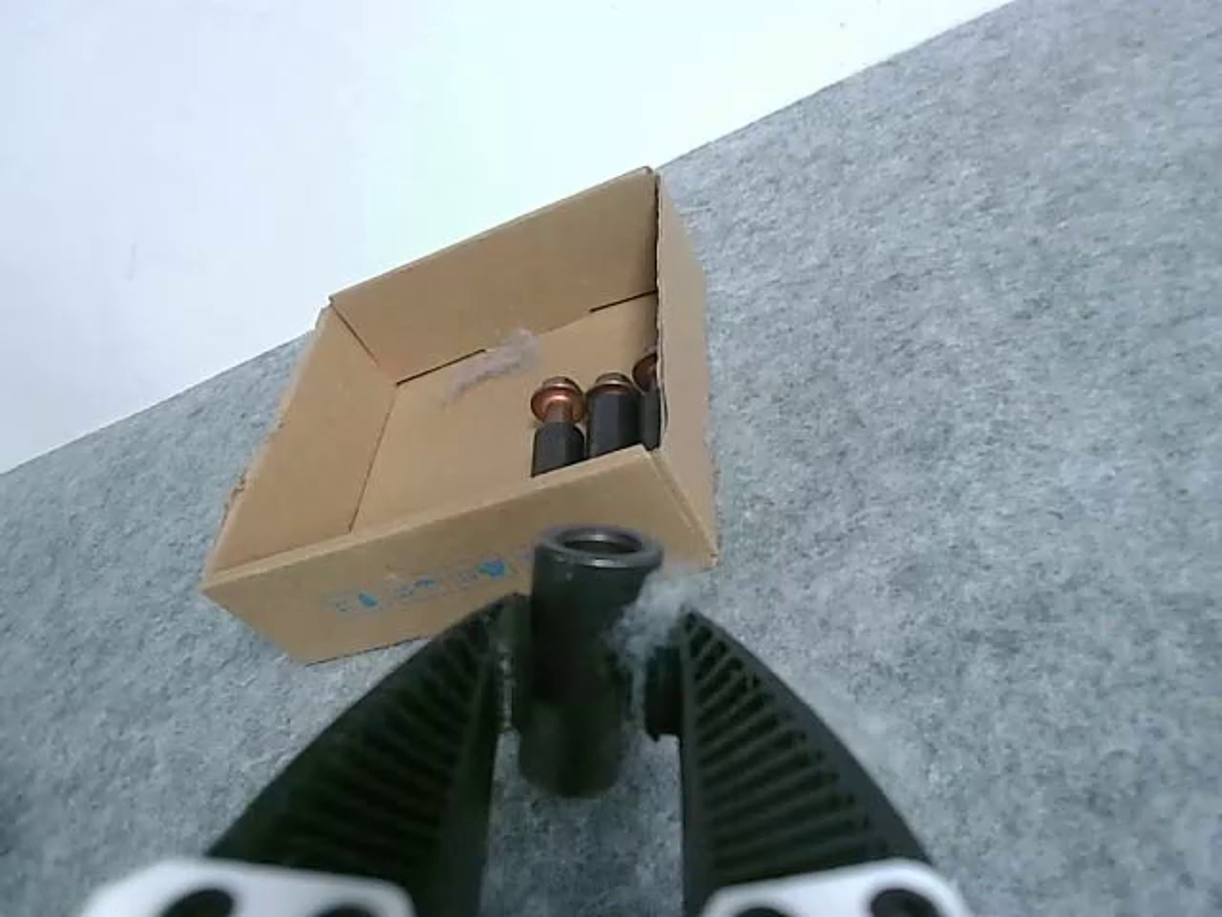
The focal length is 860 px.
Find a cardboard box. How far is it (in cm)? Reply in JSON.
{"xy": [375, 572], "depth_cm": 24.5}
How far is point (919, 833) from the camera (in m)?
0.172
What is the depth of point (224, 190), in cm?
41.9
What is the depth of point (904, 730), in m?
0.186
